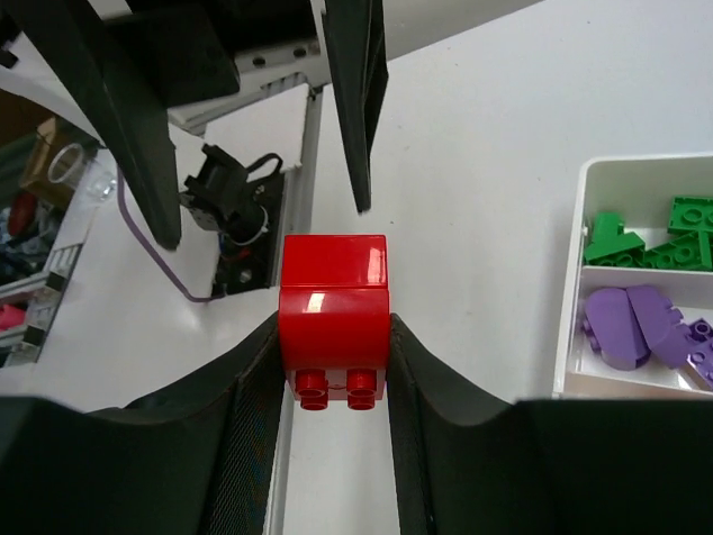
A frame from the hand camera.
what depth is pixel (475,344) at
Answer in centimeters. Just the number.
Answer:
43.4
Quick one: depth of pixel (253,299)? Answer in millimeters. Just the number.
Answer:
588
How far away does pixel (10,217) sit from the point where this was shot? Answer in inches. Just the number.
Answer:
101.4
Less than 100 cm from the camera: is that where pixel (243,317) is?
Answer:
Yes.
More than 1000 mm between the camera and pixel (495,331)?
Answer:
No.
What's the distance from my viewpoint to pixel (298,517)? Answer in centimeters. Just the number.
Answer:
43.1
